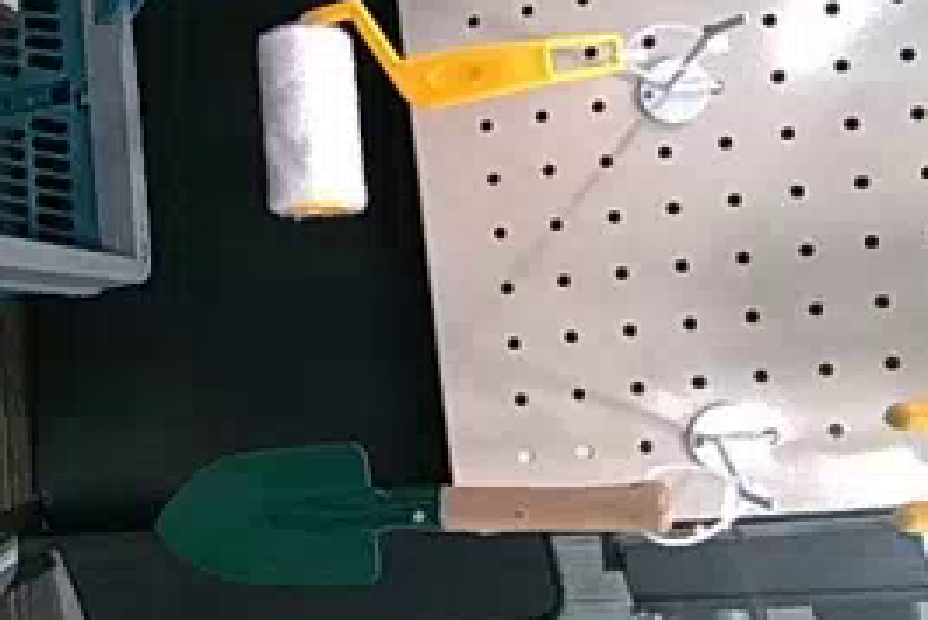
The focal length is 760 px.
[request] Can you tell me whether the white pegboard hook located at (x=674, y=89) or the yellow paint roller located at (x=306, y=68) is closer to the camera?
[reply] yellow paint roller
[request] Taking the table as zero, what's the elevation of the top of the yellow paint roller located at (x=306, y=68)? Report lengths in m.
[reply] 0.112
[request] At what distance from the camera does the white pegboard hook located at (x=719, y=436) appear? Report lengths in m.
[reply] 0.367
